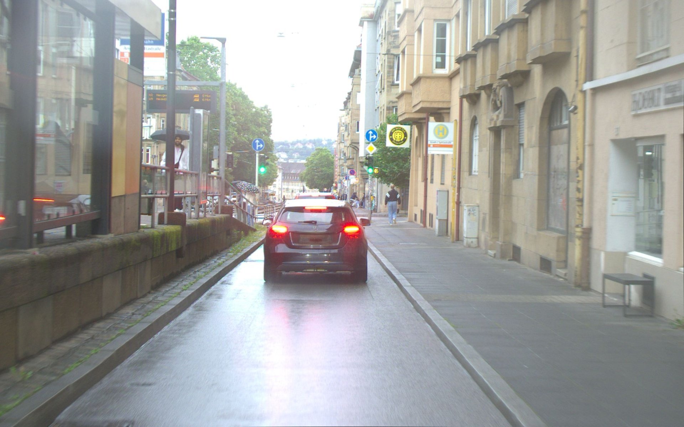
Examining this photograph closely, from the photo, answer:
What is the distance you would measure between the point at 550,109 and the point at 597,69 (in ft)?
14.0

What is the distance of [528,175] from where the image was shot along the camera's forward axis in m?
26.1

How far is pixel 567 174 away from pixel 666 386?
1325cm

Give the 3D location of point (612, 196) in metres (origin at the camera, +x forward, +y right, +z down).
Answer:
(17.77, 3.98, -0.18)

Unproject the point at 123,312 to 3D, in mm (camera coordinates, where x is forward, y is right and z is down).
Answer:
(13584, -2405, 1146)

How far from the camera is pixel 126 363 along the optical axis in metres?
10.6

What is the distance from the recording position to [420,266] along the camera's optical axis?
23963 millimetres

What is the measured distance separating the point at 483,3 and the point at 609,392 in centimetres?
2359

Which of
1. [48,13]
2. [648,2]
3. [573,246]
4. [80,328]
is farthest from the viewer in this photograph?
[573,246]

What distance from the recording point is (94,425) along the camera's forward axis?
320 inches

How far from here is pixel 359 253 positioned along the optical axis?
65.5 feet

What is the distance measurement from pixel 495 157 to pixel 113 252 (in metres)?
19.6

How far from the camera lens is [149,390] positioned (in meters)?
9.53

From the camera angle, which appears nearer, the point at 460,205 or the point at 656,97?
the point at 656,97

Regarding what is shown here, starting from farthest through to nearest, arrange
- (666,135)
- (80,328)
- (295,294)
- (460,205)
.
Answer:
(460,205) > (295,294) > (666,135) > (80,328)

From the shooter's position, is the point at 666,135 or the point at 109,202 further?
the point at 666,135

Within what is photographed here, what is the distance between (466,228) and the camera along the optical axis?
35.6m

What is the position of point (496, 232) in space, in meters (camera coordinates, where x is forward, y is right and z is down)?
(30.44, 3.91, 0.57)

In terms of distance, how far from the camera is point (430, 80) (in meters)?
40.1

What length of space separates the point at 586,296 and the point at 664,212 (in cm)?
197

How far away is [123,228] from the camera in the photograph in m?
13.8

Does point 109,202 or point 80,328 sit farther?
point 109,202

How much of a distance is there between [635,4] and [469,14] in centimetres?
2166
